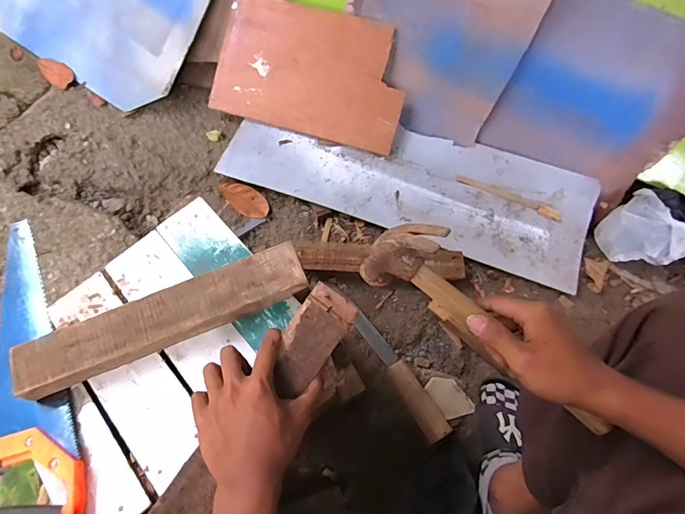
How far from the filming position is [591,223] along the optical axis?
1.10 m

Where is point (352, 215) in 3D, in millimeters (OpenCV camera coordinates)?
(22, -97, 1052)

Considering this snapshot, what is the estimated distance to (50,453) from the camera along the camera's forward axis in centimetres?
50.0

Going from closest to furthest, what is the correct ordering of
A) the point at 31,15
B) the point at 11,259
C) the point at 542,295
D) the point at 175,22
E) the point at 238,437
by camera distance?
the point at 238,437 < the point at 11,259 < the point at 542,295 < the point at 175,22 < the point at 31,15

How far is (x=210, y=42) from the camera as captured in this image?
118.6 cm

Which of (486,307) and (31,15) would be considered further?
(31,15)

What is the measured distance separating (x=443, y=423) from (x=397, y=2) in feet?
3.07

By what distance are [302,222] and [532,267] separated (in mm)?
542

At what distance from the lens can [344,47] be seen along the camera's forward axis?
1.09 m

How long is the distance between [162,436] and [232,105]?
0.88 meters

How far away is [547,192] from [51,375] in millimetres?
1059

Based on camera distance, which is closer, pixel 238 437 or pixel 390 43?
pixel 238 437

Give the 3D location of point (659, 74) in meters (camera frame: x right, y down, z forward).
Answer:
(0.704, -0.405, 1.004)

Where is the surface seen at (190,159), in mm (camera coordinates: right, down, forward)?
(-393, -251, 1147)

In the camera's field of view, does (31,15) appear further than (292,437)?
Yes

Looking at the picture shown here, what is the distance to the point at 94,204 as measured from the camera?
3.687 ft

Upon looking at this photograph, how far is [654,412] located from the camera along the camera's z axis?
37.1 cm

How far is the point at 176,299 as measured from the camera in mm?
536

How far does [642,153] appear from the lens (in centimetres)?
107.2

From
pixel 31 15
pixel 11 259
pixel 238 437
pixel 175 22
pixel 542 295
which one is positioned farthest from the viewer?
pixel 31 15

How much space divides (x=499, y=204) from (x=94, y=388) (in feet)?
3.00

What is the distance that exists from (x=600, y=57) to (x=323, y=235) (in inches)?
29.08

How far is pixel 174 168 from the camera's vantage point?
1.14 meters
